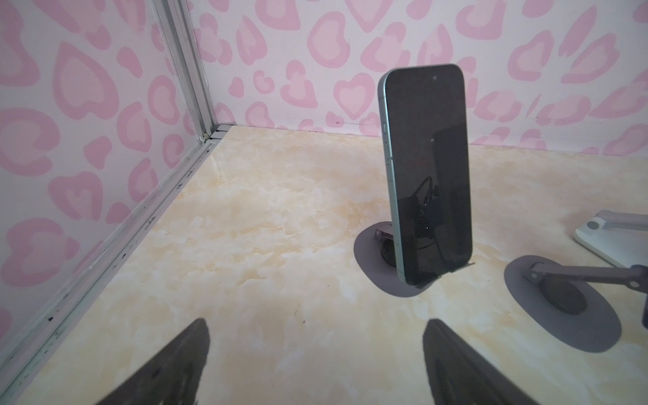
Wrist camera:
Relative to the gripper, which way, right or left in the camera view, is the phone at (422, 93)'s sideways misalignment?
Right.
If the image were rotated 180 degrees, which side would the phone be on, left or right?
Left.
